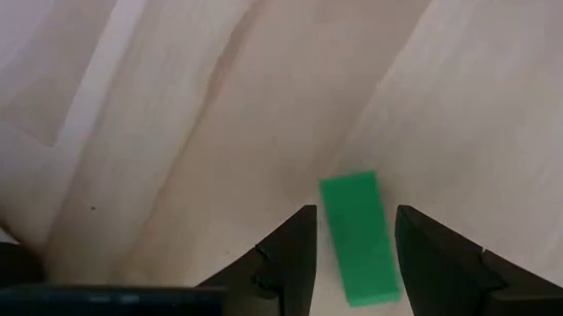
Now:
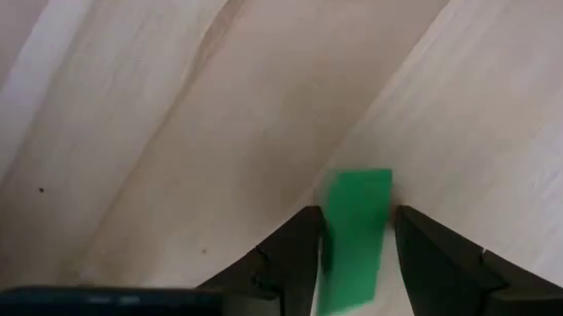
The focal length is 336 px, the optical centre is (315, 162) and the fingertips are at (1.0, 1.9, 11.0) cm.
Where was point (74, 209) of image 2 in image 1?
[119, 220]
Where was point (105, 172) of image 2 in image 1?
[142, 190]
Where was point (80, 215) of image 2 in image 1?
[124, 226]
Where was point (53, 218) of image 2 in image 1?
[102, 231]
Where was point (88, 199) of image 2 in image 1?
[130, 212]
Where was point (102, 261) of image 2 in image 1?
[143, 266]
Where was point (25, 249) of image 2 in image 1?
[82, 258]
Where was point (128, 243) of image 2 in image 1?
[165, 249]
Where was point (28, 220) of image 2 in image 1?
[83, 233]
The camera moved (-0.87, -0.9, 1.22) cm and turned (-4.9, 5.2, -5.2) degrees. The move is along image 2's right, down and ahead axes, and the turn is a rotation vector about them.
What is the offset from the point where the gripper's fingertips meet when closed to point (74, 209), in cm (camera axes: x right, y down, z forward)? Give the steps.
In image 1: (119, 220)
Lens distortion: small
With the camera's turn undone = (119, 220) rotated by (4.9, -5.2, 5.2) degrees = (74, 173)
Disparity in y = 173 − 209 = -36 px
Pixels from centre = 173 − 162 = 11 px
Depth = (focal length × move down − pixels from centre × move ahead) / disparity = (336 × (-0.9) − 11 × 1.22) / (-36) = (-302.4 − 13.42) / (-36) = -315.82 / (-36) = 8.8 cm
Right of the camera = (x − centre x) × depth / focal length = (74 − 315) × 8.8 / 336 = -6.3 cm
Down from the camera = (y − centre y) × depth / focal length = (209 − 162) × 8.8 / 336 = 1.2 cm
Offset = (right, down, depth) − fingertips = (-6.3, 1.2, 8.8) − (1.0, 1.9, 11.0) = (-7.3, -0.7, -2.2) cm
Between the fingers? no
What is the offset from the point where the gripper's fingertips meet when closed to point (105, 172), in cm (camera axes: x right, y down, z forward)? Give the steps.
In image 1: (142, 190)
Lens distortion: small
With the camera's turn undone = (142, 190) rotated by (4.9, -5.2, 5.2) degrees = (101, 144)
Disparity in y = 144 − 172 = -28 px
Pixels from centre = 144 − 162 = -18 px
Depth = (focal length × move down − pixels from centre × move ahead) / disparity = (336 × (-0.9) − (-18) × 1.22) / (-28) = (-302.4 − (-21.96)) / (-28) = -280.44 / (-28) = 10.0 cm
Right of the camera = (x − centre x) × depth / focal length = (105 − 315) × 10.0 / 336 = -6.2 cm
Down from the camera = (y − centre y) × depth / focal length = (172 − 162) × 10.0 / 336 = 0.3 cm
Offset = (right, down, depth) − fingertips = (-6.2, 0.3, 10.0) − (1.0, 1.9, 11.0) = (-7.2, -1.6, -1.0) cm
Between the fingers? no
